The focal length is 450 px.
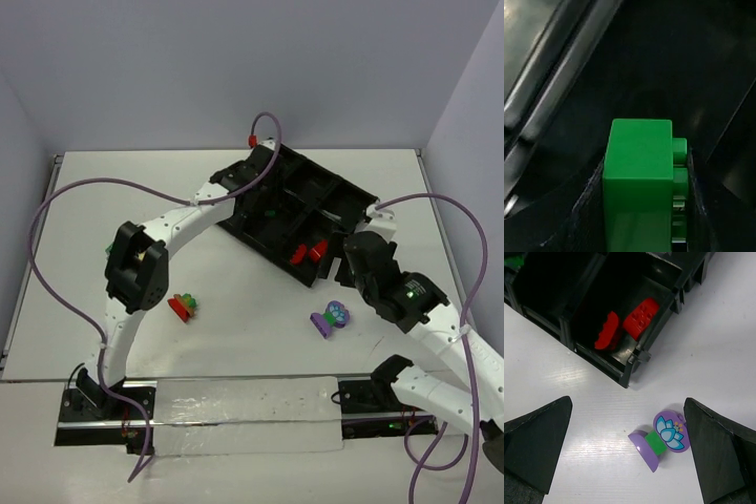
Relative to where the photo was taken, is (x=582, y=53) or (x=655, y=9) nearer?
(x=582, y=53)

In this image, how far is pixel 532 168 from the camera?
266mm

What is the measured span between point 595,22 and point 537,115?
4.4cm

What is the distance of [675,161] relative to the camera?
135 millimetres

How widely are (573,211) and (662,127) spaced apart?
2.16 inches

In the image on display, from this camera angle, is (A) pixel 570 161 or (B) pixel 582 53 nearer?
(B) pixel 582 53

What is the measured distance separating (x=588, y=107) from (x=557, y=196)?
16.6 centimetres

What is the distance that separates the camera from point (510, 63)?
0.255 metres

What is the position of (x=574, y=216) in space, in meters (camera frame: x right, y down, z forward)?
(-0.011, 0.018, 0.092)

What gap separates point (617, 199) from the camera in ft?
0.408

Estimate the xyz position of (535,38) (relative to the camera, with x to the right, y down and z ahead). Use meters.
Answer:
(-0.052, -0.049, 0.254)

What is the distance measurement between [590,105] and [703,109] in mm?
68

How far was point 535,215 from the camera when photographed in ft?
0.303

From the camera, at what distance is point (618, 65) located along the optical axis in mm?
265

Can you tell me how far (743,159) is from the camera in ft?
0.796

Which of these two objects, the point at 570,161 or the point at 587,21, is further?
the point at 570,161

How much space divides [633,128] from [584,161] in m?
0.134

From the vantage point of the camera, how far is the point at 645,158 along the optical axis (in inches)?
5.07

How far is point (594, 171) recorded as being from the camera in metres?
0.121

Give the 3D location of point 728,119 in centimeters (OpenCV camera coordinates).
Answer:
(6.2, -0.4, 27.7)

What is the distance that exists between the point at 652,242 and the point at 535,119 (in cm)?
7.9
